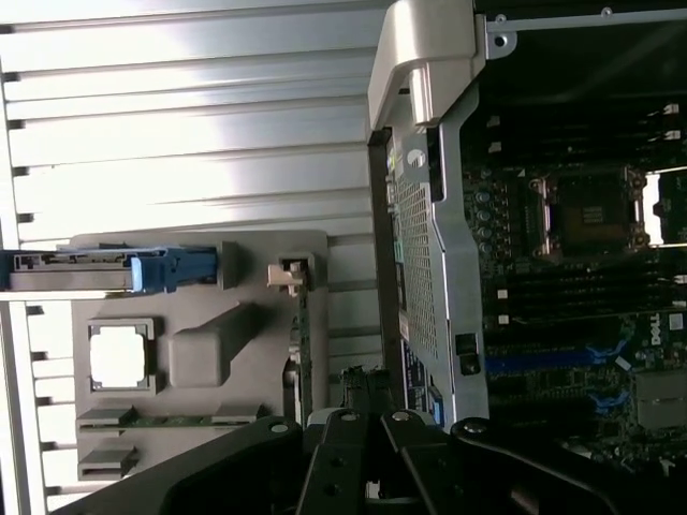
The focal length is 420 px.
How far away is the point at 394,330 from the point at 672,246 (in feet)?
0.74

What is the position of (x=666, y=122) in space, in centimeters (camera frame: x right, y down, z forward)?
(25.7, -11.1, 33.2)

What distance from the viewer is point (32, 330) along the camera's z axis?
36.3 cm

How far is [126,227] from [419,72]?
28.3 cm

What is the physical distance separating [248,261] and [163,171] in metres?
0.11

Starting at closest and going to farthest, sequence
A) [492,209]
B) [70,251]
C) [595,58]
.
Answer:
[70,251] < [595,58] < [492,209]

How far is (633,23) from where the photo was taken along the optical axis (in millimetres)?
197

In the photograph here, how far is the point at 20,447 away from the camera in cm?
36.5

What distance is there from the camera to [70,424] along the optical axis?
0.37m

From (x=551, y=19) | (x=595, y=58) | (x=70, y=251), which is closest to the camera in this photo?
(x=551, y=19)

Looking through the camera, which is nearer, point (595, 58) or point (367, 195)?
point (595, 58)

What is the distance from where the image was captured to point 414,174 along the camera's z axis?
0.688 feet

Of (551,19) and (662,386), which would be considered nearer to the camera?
(551,19)

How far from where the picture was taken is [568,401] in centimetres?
35.1

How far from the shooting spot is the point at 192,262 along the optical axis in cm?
26.9

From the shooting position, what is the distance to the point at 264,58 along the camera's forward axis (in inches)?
14.07

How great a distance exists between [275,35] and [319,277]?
8.22 inches

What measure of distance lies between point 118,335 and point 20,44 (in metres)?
0.26

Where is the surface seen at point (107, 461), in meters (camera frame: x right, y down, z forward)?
(-0.189, 0.161, 0.337)

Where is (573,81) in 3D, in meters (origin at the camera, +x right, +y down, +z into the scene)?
(0.168, -0.132, 0.304)

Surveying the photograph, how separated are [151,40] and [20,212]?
0.19m

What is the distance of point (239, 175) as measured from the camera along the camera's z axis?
0.36 meters
